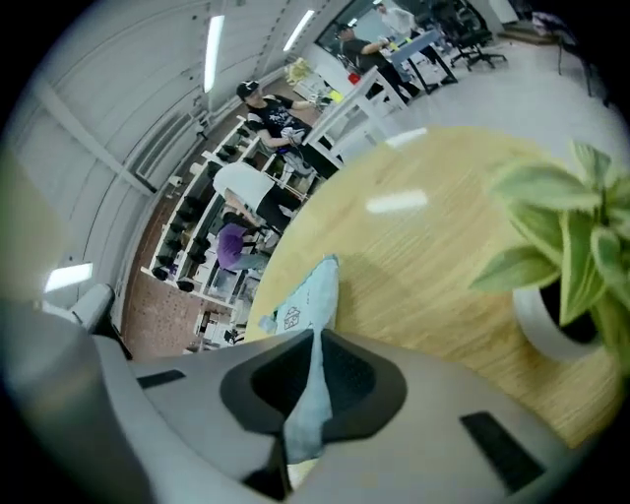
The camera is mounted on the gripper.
The camera's distance to point 259,225 comes out to 2.134m.
The camera's distance to point 390,295 comes out to 0.131m.
The camera's distance to point 259,249 comes out to 2.284m.
The camera's distance to point 274,296 comes out to 0.344m.
The camera's distance to point 395,201 comes out to 0.167m.
The camera's distance to point 244,197 comes out to 1.272m.
The segment joining point 349,228 and point 274,296 has a length of 0.243m.
